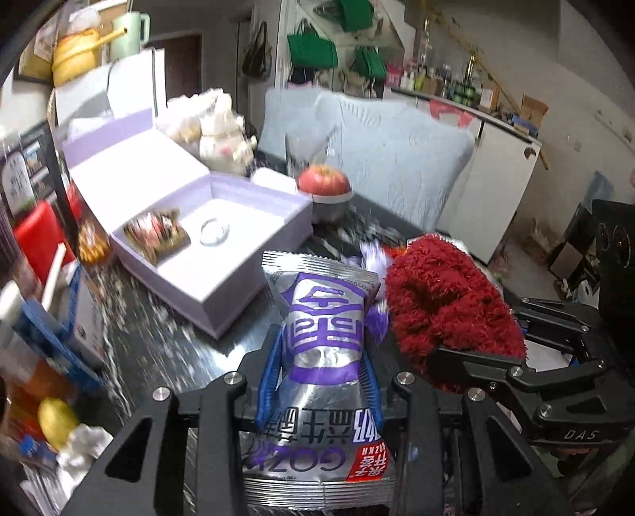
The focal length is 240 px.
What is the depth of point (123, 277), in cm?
27.5
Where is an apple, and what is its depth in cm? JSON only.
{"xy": [320, 180], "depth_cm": 34.3}
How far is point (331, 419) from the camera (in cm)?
7.2
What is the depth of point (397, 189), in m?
0.54
